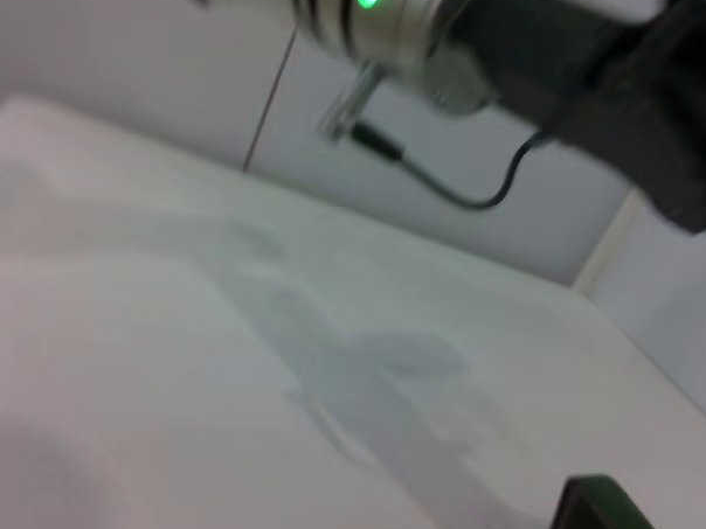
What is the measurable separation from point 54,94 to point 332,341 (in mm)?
273

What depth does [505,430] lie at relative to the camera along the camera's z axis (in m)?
0.397

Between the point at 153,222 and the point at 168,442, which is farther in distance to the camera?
the point at 153,222

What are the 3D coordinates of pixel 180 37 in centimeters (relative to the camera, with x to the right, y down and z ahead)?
(-12.1, -15.9, 50.2)

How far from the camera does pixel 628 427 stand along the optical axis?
465 mm

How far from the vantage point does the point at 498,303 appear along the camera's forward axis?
0.568m

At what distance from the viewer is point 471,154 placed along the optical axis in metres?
0.603

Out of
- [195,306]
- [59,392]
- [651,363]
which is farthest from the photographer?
[651,363]

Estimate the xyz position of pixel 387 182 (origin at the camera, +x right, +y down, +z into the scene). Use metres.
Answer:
(0.029, -0.069, 0.597)

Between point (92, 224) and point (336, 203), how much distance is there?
236mm

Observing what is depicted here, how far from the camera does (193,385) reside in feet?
1.043

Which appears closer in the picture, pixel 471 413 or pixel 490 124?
pixel 471 413

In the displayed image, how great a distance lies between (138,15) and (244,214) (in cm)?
15.2

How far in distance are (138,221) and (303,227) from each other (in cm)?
13.7

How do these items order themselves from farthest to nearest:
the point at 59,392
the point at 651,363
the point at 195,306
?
the point at 651,363
the point at 195,306
the point at 59,392

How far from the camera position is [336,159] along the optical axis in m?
0.576

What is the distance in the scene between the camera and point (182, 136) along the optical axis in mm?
536

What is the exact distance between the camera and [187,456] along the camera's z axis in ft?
0.914

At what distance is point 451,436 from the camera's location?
36.8cm

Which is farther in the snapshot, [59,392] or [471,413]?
[471,413]

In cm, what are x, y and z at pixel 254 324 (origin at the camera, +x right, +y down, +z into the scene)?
(-5.3, 3.2, 38.3)

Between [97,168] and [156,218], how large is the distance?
0.199ft

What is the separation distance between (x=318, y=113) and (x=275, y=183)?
68 mm
